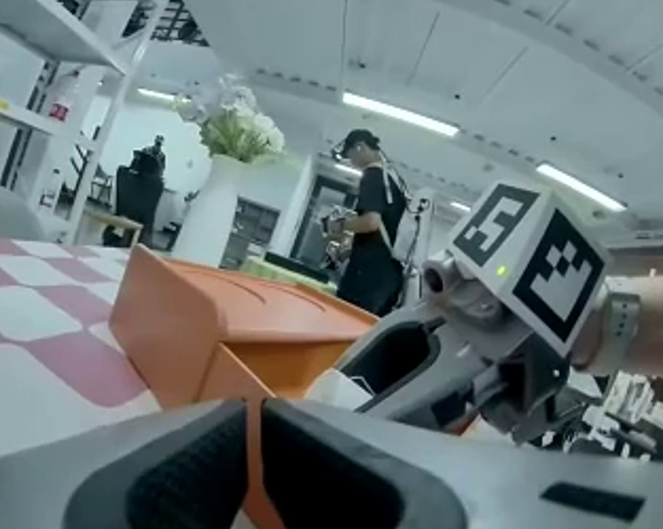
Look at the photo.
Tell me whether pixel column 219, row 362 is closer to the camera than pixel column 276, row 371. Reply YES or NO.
YES
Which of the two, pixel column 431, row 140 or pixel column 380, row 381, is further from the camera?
Pixel column 431, row 140
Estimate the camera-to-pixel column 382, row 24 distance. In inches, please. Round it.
94 inches
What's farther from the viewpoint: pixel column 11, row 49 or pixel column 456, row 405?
Pixel column 11, row 49
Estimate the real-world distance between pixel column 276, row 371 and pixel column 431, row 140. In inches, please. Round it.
177 inches
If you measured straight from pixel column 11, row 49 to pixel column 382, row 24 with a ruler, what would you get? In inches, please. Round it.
162 inches
